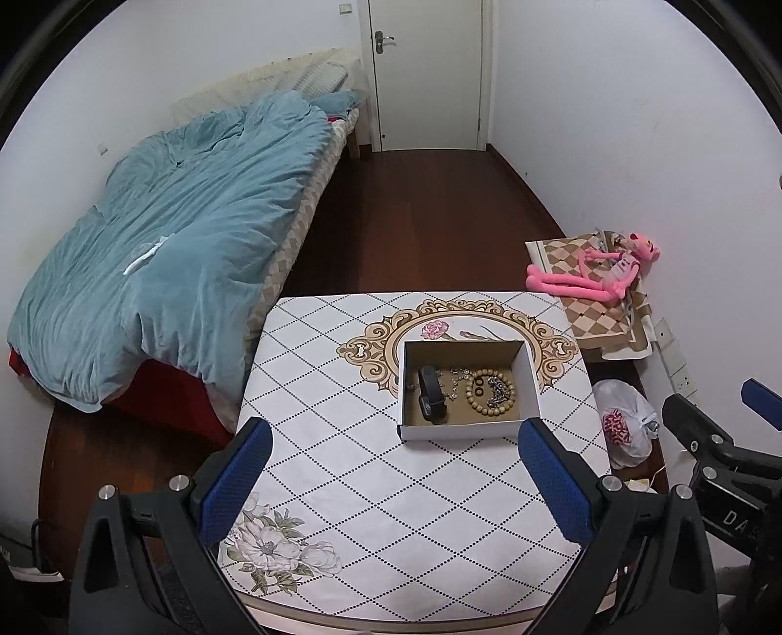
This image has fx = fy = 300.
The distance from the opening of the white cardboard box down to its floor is 6.9 cm.
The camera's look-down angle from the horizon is 51°.
